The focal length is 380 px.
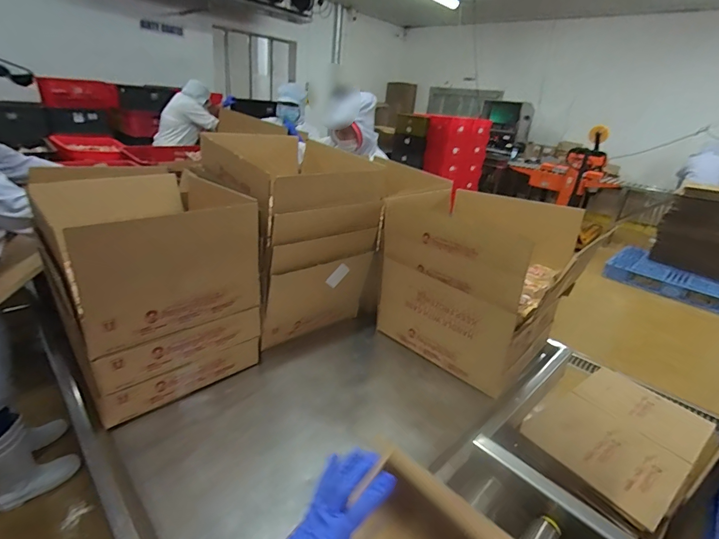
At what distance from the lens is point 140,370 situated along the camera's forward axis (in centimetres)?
75.3

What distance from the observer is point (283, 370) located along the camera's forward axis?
0.991 m

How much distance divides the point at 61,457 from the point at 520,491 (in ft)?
5.628

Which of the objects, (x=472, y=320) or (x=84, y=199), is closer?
(x=472, y=320)

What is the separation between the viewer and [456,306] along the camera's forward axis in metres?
0.944

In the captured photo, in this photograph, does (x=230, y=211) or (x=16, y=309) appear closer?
(x=230, y=211)

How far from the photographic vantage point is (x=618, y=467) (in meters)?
1.260

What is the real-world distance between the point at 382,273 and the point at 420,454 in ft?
1.645

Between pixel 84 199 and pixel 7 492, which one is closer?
pixel 84 199

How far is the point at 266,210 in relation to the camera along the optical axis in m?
0.807

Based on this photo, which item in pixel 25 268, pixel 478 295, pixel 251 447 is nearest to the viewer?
pixel 251 447

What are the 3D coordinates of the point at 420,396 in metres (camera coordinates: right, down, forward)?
(0.150, 0.314, 0.942)

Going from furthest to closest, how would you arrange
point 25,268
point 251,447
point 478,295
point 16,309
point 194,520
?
1. point 16,309
2. point 25,268
3. point 478,295
4. point 251,447
5. point 194,520

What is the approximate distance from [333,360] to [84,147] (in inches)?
84.11

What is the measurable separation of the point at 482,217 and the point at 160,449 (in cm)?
99.2

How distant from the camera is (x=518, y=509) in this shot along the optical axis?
0.657 meters

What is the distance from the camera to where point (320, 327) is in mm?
1131

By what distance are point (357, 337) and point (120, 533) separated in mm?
701

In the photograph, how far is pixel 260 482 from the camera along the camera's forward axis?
26.98 inches

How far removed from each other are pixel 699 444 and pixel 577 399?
0.401 m

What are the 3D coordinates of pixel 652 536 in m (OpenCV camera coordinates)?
(0.850, 0.776, 1.104)

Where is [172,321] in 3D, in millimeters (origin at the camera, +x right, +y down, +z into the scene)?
(-375, 103, 761)

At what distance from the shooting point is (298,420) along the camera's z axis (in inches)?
31.92
